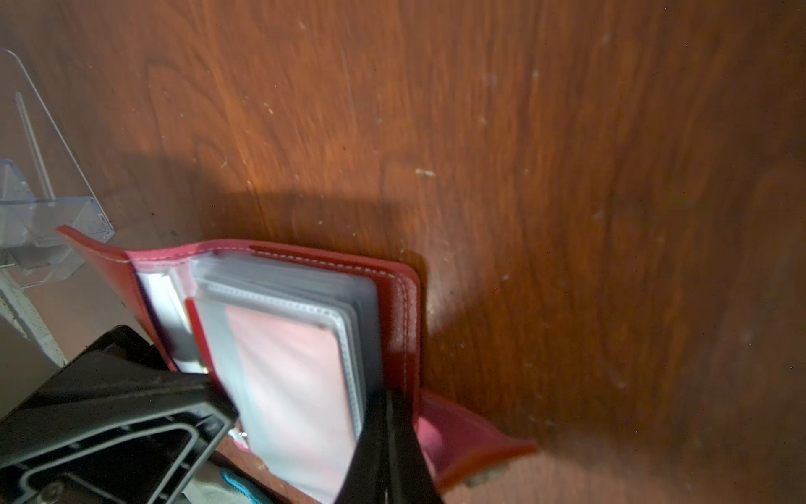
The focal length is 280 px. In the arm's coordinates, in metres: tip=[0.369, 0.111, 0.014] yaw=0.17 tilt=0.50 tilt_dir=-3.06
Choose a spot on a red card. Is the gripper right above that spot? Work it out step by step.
Red card: at (296, 383)
Going straight down, the gripper lands at: (392, 390)
Offset right in the picture ~ -0.019 m
Offset up in the picture ~ 0.017 m
Picture right, in the arm's axes = (cos(yaw), sin(yaw)) = (cos(0.17), sin(0.17)) = (0.986, 0.169)
Picture up, in the arm's axes = (-sin(yaw), cos(yaw)) = (-0.169, 0.986)
Move = offset right * picture right + offset up * picture up = -0.019 * (0.986, 0.169) + 0.017 * (-0.169, 0.986) = (-0.022, 0.014) m
Target = tip + move = (0.369, 0.111) + (-0.022, 0.014) = (0.347, 0.125) m
Distance to move = sqrt((-0.022)**2 + 0.014**2) = 0.026 m
Lined up (within 0.02 m)? 0.026 >= 0.02, so no
